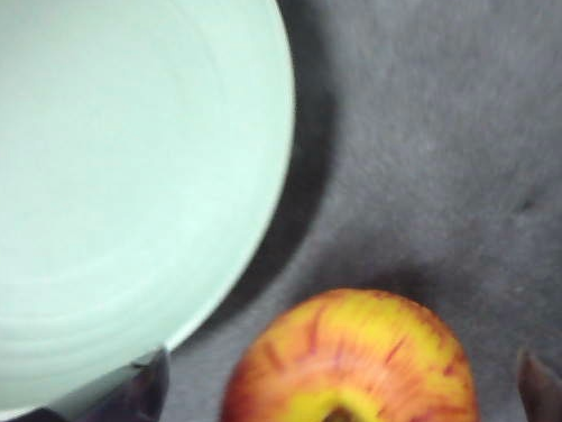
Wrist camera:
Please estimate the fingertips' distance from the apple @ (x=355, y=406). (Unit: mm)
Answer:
Roughly 16mm.
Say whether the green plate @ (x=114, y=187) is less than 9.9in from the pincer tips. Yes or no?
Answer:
Yes.
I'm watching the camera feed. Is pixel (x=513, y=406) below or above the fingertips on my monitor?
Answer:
Below.
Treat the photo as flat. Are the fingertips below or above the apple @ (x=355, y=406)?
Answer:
Above.
